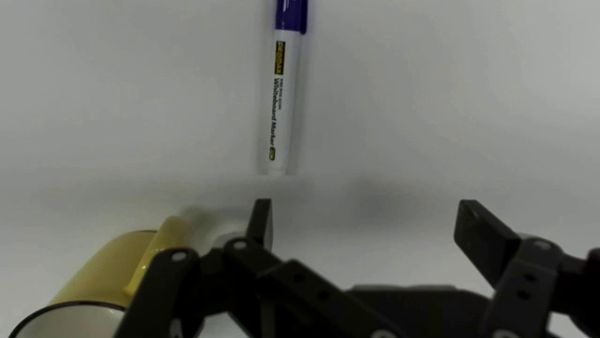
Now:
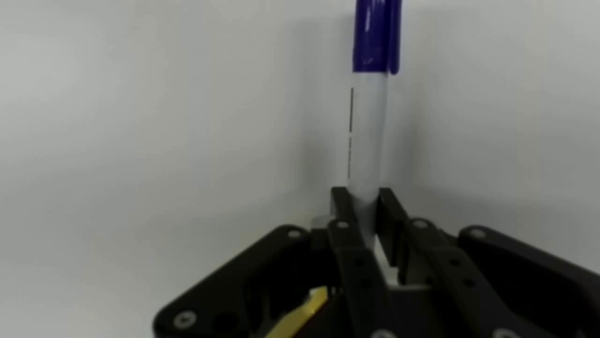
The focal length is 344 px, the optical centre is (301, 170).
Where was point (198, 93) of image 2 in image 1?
[64, 48]
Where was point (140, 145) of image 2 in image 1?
[7, 89]
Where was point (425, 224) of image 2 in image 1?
on the gripper
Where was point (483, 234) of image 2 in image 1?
on the gripper
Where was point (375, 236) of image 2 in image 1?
moved
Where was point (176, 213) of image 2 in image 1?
[43, 153]
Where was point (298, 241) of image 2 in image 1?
on the gripper
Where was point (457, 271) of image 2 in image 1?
on the gripper
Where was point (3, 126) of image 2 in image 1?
out of view
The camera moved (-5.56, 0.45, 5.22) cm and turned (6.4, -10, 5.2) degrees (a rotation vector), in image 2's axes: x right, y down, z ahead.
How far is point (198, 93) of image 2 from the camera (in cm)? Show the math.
Match in image 1: (64, 48)
Lens distortion: small
Corrected for the turn = (64, 48) rotated by (-6.4, 10, -5.2) degrees = (142, 116)
Shift in x = 142 − 198 = -56 px
Pixels from centre = 142 − 301 = -159 px
Depth = (focal length × move right − pixels from centre × move ahead) ÷ shift = (344 × (-5.56) − (-159) × 5.22) ÷ (-56) = (-1912.64 − (-829.98)) ÷ (-56) = -1082.66 ÷ (-56) = 19.3 cm
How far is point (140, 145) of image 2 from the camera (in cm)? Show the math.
Match in image 1: (7, 89)
Lens distortion: small
Corrected for the turn = (7, 89) rotated by (-6.4, 10, -5.2) degrees = (98, 157)
Shift in x = 98 − 140 = -42 px
Pixels from centre = 98 − 301 = -203 px
Depth = (focal length × move right − pixels from centre × move ahead) ÷ shift = (344 × (-5.56) − (-203) × 5.22) ÷ (-42) = (-1912.64 − (-1059.66)) ÷ (-42) = -852.98 ÷ (-42) = 20.3 cm
